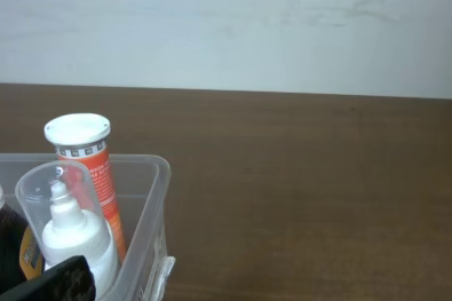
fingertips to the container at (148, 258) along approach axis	3.5 in
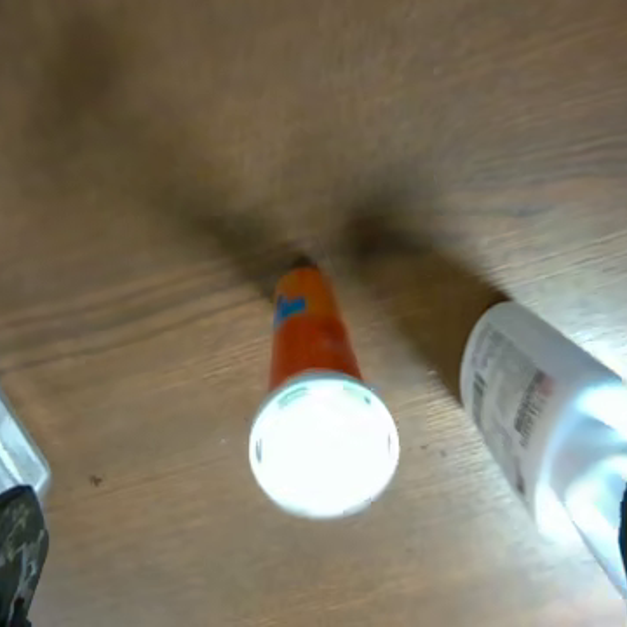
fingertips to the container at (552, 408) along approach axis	3.3 in
